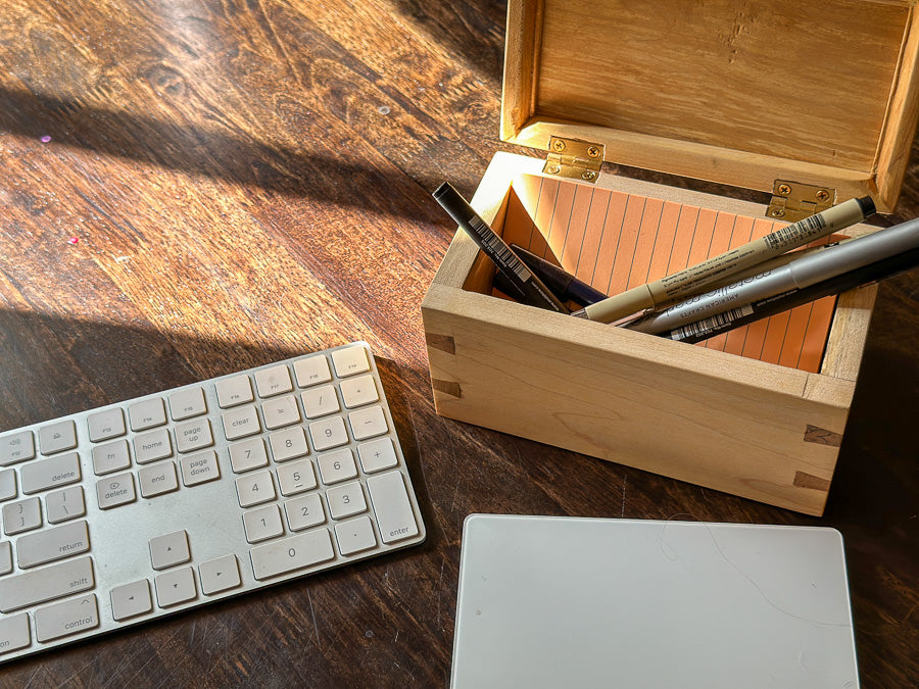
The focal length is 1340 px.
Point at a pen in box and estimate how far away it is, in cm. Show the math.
Location: (729, 261)
Edges: (578, 316), (872, 204)
Size in pixels = √((872 − 578)² + (316 − 204)²) = 315 px
Physical size ≈ 13.2 cm
Depth = focal length × physical size / size in pixels = 1340 × 13.2 / 315 = 56.2 cm
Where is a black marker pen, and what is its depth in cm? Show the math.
Location: (497, 252)
Edges: (438, 187), (559, 312)
Size in pixels = √((559 − 438)² + (312 − 187)²) = 174 px
Physical size ≈ 7.5 cm
Depth = focal length × physical size / size in pixels = 1340 × 7.5 / 174 = 57.8 cm
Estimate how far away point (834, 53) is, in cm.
56.7
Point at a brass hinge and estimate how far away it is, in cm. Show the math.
Location: (799, 200)
Edges: (769, 203), (835, 196)
Size in pixels = √((835 − 769)² + (203 − 196)²) = 66 px
Physical size ≈ 2.9 cm
Depth = focal length × physical size / size in pixels = 1340 × 2.9 / 66 = 58.9 cm
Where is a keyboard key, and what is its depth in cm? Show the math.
Location: (292, 553)
Edges: (252, 566), (331, 542)
Size in pixels = √((331 − 252)² + (566 − 542)²) = 83 px
Physical size ≈ 3.5 cm
Depth = focal length × physical size / size in pixels = 1340 × 3.5 / 83 = 56.5 cm
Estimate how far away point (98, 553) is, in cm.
57.0
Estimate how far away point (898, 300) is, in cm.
62.9
